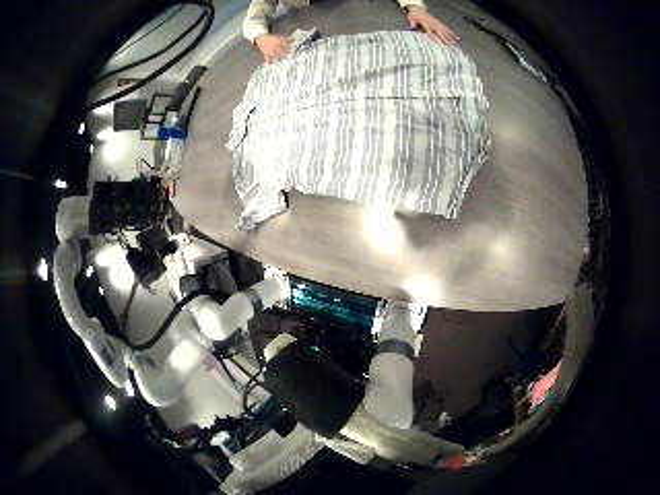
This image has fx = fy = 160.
Query: Need depth of the spot at (236, 170) from the camera.
(1) 4.5 cm
(2) 9.8 cm
(3) 45.4 cm
(4) 21.1 cm
Result: 3
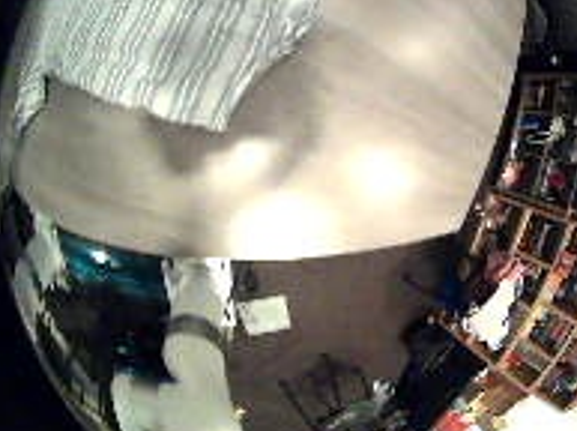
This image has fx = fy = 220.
Query: Need depth of the spot at (327, 124) from the camera.
(1) 31.1 cm
(2) 16.7 cm
Result: 1
